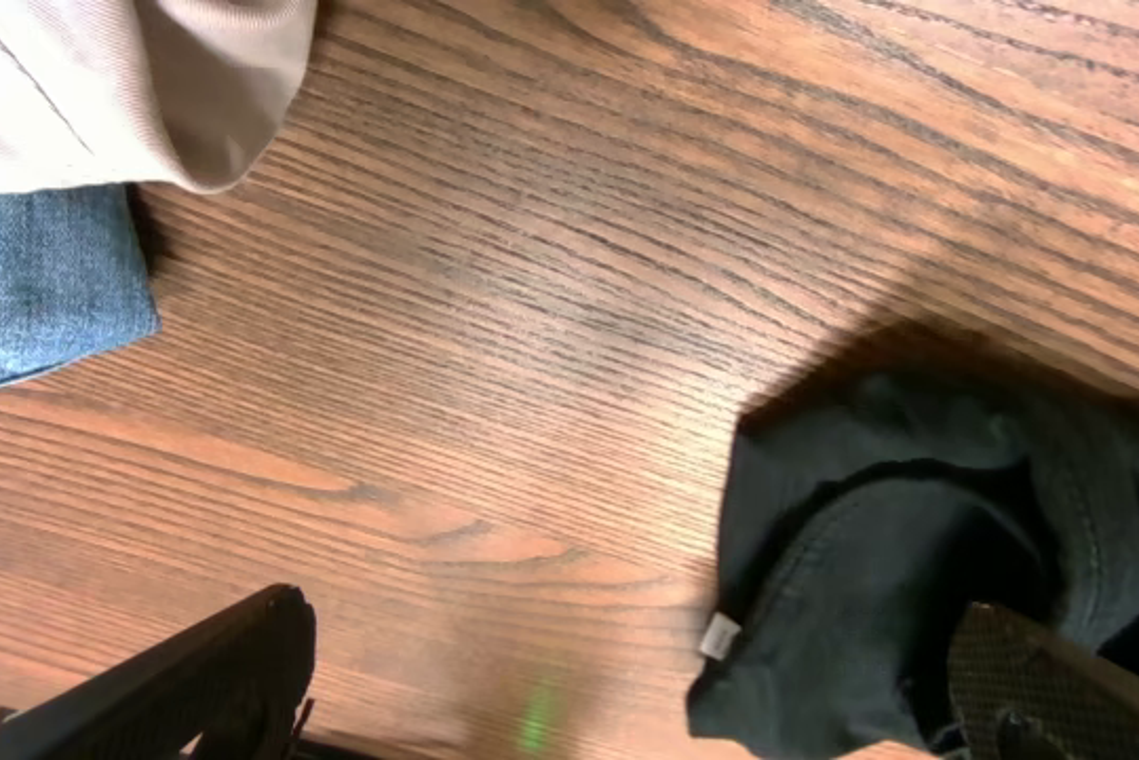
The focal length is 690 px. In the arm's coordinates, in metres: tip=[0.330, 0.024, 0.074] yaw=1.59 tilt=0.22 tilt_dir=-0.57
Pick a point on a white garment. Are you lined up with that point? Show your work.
White garment: pixel (125, 91)
Going straight down, the gripper lands at: (677, 321)
Gap right in the picture ≈ -0.077 m
Gap up in the picture ≈ 0.059 m
Picture right, in the arm's axes = (cos(yaw), sin(yaw)) = (cos(1.59), sin(1.59)) = (-0.019, 1.000)
Picture up, in the arm's axes = (-sin(yaw), cos(yaw)) = (-1.000, -0.019)
Move = gap right × picture right + gap up × picture up = -0.077 × (-0.019, 1.000) + 0.059 × (-1.000, -0.019) = (-0.058, -0.078) m
New position = tip + move = (0.330, 0.024) + (-0.058, -0.078) = (0.272, -0.054) m
Distance to move = √((-0.058)² + (-0.078)²) = 0.097 m
Lined up (within 0.02 m)? 0.097 ≥ 0.02, so no
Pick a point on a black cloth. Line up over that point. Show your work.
Black cloth: pixel (941, 492)
Going straight down, the gripper lands at: (677, 321)
Gap right in the picture ≈ 0.067 m
Gap up in the picture ≈ -0.035 m
Picture right, in the arm's axes = (cos(yaw), sin(yaw)) = (cos(1.59), sin(1.59)) = (-0.019, 1.000)
Picture up, in the arm's axes = (-sin(yaw), cos(yaw)) = (-1.000, -0.019)
Move = gap right × picture right + gap up × picture up = 0.067 × (-0.019, 1.000) + (-0.035) × (-1.000, -0.019) = (0.034, 0.068) m
New position = tip + move = (0.330, 0.024) + (0.034, 0.068) = (0.364, 0.092) m
Distance to move = √(0.034² + 0.068²) = 0.076 m
Lined up before the move (within 0.02 m)? 0.076 ≥ 0.02, so no
